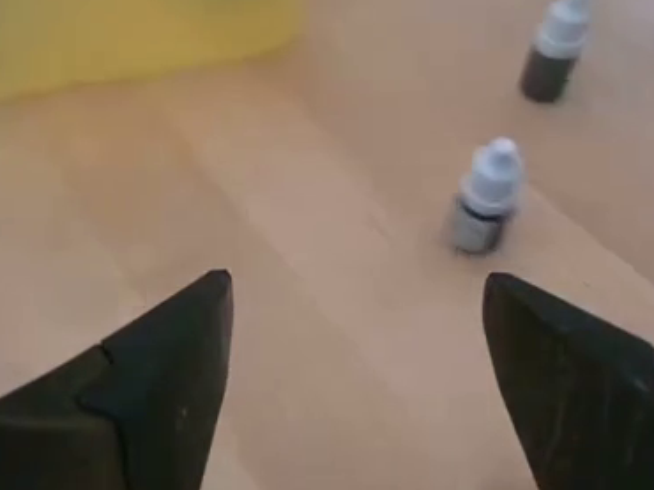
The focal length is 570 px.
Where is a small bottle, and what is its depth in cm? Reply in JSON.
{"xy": [561, 38], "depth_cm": 21.5}
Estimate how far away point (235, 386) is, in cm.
17.6
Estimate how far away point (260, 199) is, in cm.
21.8
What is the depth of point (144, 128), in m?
0.243
